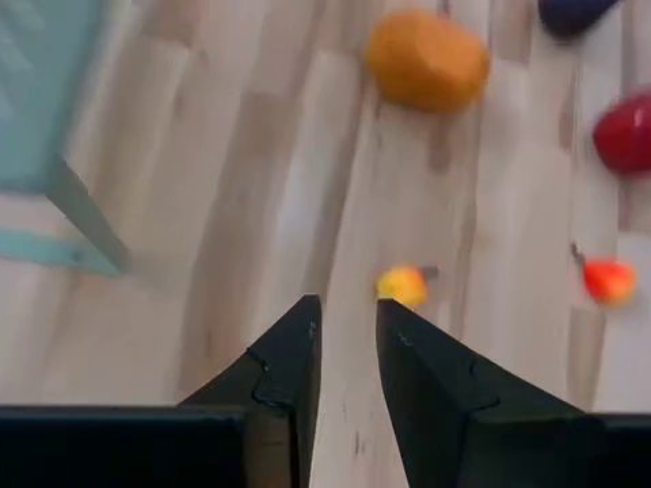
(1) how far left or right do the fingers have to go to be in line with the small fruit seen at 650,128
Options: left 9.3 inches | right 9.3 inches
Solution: right 9.3 inches
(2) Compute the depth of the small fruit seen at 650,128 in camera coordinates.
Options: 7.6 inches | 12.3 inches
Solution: 12.3 inches
